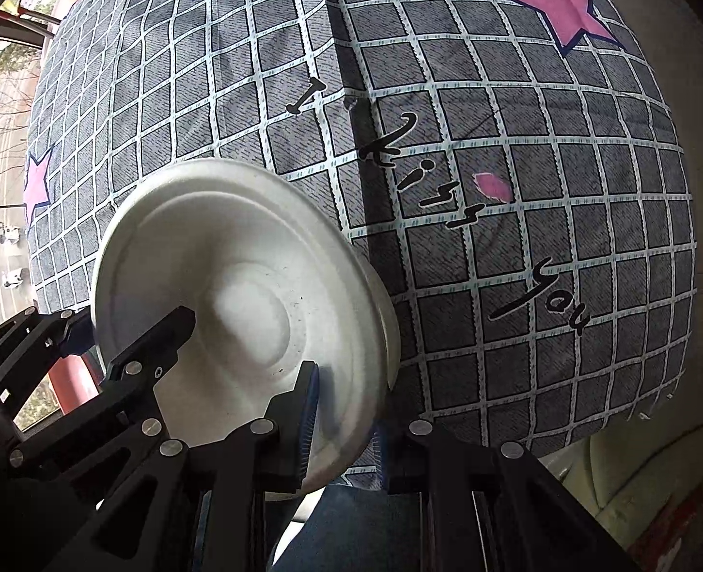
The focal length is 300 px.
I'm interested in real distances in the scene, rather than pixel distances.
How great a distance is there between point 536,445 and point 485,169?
247mm

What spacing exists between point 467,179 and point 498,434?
0.211m

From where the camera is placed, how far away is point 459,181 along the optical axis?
189 mm

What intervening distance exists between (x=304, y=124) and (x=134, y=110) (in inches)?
7.75

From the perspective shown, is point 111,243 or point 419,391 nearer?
point 111,243

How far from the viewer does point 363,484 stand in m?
0.236

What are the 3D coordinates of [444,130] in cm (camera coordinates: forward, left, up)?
(18.3, -6.6, 10.9)

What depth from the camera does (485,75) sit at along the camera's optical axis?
6.54 inches

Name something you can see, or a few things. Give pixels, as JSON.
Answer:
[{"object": "blue-jeaned leg", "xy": [340, 539]}, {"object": "red chair", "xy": [73, 384]}]

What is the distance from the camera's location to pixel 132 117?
0.674 feet

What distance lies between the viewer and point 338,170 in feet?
0.631

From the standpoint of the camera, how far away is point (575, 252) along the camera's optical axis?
182 millimetres

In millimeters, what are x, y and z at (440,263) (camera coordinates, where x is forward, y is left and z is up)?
(202, -62, 16)

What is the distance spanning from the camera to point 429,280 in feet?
0.674

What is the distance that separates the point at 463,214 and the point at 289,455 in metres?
0.183

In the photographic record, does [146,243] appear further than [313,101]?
No

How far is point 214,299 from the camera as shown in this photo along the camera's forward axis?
5.72 inches
